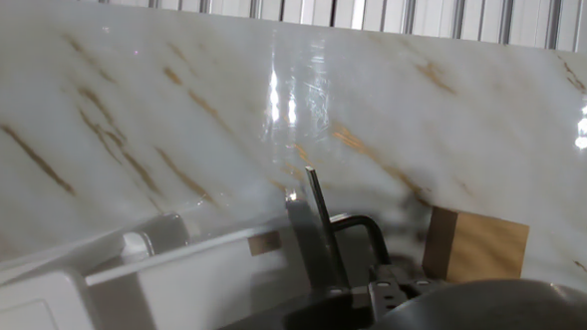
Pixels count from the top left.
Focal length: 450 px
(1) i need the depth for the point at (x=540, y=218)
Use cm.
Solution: 41.3 cm
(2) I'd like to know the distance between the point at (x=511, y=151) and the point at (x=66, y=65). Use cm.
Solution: 41.0 cm
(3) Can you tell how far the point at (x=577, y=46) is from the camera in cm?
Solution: 41.0 cm
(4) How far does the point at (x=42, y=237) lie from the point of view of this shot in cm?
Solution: 41.6 cm
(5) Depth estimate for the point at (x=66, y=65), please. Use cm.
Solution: 41.1 cm
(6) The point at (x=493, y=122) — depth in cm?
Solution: 41.1 cm
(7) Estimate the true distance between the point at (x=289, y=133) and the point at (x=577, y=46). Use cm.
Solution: 27.8 cm
